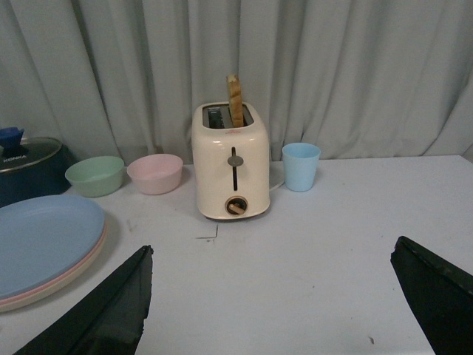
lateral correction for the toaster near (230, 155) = left
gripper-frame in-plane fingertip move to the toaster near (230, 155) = left: 19 mm, down: 127 mm
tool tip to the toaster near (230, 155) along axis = 343 mm
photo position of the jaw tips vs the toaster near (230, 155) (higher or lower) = lower
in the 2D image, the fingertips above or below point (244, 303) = above
